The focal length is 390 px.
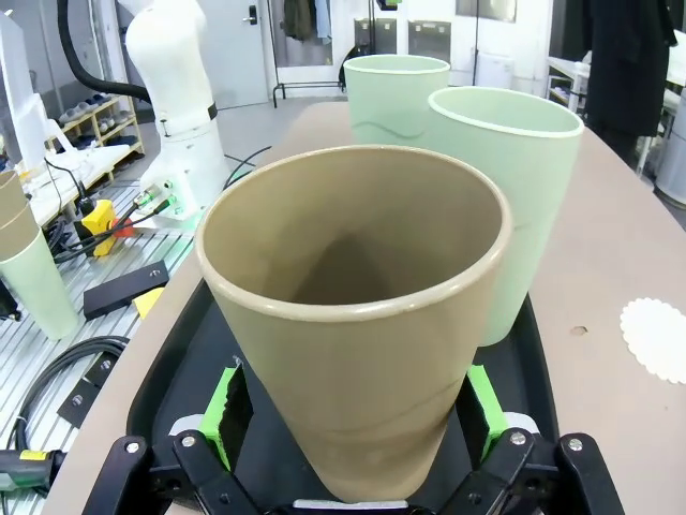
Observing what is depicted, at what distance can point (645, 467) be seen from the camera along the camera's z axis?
0.561 feet

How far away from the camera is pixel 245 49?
341.1 cm

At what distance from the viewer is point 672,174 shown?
1.989m

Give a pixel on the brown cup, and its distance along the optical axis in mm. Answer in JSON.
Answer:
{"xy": [359, 322], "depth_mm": 68}

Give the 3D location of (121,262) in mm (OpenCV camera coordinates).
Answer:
(-391, -16, 604)

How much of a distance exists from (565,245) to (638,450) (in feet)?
0.727

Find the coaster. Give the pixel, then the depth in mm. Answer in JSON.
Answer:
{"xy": [659, 338], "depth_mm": 246}

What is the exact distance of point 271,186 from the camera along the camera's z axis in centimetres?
11.5

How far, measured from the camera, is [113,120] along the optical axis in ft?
8.662

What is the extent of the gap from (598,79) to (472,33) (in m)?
2.072

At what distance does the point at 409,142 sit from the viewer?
285 millimetres

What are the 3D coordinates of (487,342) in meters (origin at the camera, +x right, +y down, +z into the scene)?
(0.098, 0.049, 0.254)

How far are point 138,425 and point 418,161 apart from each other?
0.722ft

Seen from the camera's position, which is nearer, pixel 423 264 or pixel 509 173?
pixel 423 264

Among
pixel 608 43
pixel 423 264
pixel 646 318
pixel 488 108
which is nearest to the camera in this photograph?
pixel 423 264

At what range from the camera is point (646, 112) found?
137.2 centimetres

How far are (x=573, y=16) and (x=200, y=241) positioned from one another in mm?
4209

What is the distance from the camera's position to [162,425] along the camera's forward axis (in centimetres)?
21.7

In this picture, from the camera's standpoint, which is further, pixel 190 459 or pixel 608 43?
pixel 608 43
